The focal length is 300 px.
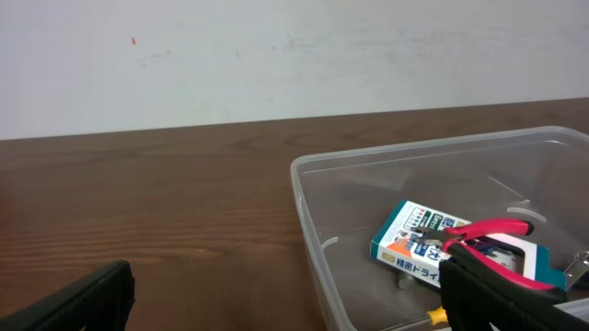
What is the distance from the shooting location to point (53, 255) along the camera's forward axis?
1.071 ft

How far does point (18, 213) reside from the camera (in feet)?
1.284

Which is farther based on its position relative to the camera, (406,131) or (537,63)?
(537,63)

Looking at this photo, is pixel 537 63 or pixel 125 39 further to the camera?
pixel 537 63

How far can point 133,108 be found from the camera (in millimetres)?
585

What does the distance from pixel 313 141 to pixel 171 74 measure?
11.64 inches

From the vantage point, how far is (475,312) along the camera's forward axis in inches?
2.63

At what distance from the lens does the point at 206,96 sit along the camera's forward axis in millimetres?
587

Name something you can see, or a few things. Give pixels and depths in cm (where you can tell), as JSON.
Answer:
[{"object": "container", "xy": [313, 216]}, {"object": "pliers", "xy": [493, 229], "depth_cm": 27.4}, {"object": "box", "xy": [419, 240], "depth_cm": 27.4}, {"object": "pale wall", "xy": [275, 55], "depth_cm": 56.1}]

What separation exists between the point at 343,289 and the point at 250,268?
95 millimetres

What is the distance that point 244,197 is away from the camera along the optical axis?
0.407m

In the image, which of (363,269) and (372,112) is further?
(372,112)

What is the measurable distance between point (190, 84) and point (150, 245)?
0.347 m

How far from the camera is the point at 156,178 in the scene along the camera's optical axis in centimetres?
45.2

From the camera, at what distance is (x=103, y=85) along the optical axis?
21.95 inches

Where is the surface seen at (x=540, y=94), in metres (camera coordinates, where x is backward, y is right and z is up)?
(-0.651, 0.537, 0.159)

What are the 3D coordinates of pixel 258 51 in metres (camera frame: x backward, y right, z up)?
(-0.556, -0.072, 0.214)

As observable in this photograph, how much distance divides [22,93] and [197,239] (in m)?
0.499
